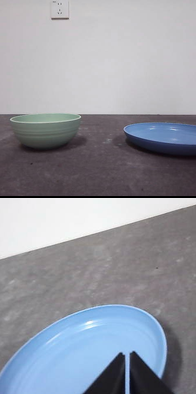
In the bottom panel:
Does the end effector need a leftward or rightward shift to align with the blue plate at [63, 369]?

left

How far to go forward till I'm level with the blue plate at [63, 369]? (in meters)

0.163

